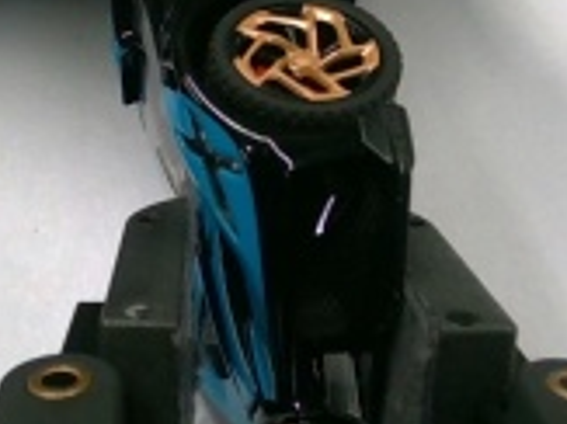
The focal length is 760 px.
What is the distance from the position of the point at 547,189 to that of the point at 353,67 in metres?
0.101

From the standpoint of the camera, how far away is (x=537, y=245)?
154 millimetres

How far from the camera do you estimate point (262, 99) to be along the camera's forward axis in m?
0.068

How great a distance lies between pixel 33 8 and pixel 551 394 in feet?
0.533

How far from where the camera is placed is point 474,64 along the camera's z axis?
0.605ft

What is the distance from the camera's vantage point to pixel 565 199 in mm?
161

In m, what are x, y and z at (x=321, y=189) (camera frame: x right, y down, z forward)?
(0.003, -0.002, 0.069)

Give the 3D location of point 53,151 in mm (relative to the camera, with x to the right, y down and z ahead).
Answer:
(-50, -13, 158)

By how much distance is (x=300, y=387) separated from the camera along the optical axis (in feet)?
0.251

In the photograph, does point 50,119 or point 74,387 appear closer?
point 74,387

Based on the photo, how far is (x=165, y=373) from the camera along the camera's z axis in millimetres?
66

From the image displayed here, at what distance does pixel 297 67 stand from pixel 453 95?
113mm

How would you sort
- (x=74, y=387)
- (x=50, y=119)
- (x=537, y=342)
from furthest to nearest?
1. (x=50, y=119)
2. (x=537, y=342)
3. (x=74, y=387)

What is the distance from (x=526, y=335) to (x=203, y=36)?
9.2 cm

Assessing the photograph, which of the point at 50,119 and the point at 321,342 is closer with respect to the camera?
the point at 321,342

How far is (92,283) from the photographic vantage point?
0.459 feet

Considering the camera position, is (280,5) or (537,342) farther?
(537,342)

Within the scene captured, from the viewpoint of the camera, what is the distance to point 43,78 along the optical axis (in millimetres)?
171

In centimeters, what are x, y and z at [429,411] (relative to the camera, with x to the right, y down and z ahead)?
(1.3, 1.8, 7.0)

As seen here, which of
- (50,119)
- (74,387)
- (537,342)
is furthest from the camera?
(50,119)

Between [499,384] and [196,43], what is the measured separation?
43mm

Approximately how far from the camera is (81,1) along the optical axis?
189 millimetres
